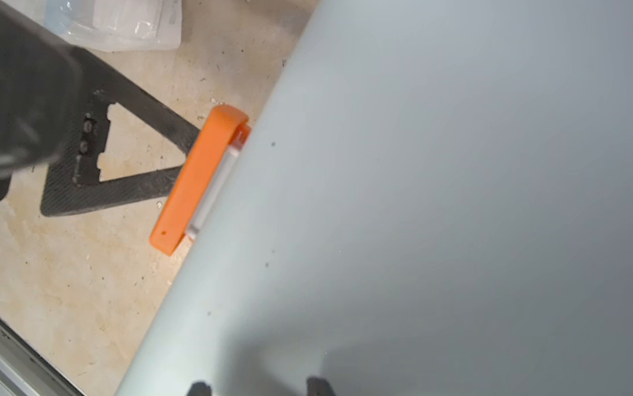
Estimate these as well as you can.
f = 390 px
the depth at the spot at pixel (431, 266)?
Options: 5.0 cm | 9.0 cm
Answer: 9.0 cm
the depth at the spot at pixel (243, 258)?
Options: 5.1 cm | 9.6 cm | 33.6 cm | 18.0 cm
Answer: 9.6 cm
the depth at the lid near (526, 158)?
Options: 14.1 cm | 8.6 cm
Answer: 8.6 cm
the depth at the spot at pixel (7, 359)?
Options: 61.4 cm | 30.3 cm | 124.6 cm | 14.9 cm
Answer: 30.3 cm
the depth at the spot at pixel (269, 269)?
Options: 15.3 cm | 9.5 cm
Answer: 9.5 cm
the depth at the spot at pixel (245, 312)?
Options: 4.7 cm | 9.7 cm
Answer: 9.7 cm
